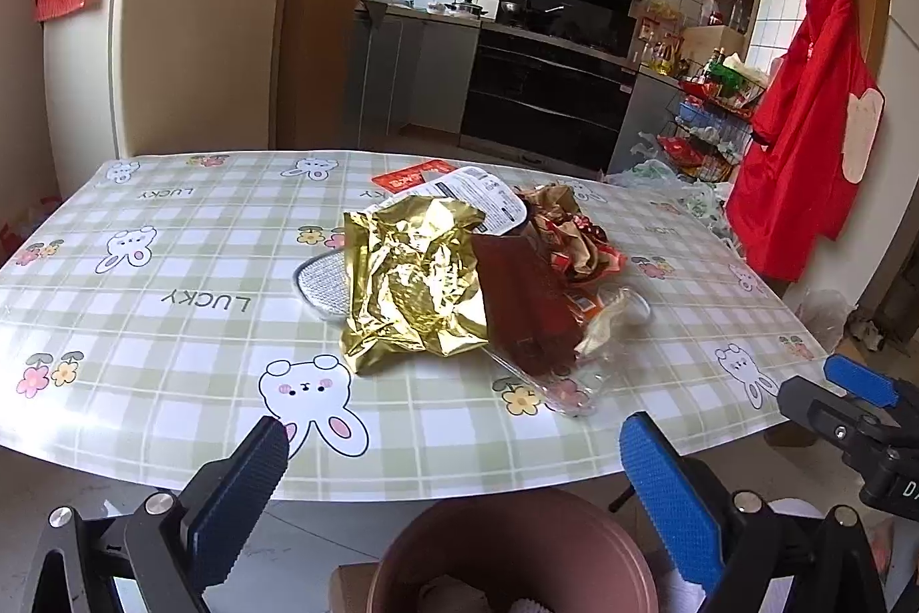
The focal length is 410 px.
The horizontal direction the red apron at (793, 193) must move in the image to reach the red card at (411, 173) is left.
To reach the gold foil wrapper, the red apron would have to move horizontally in the image, toward the left.
Compared with the red apron, the gold foil wrapper is, in distance from the camera, closer.
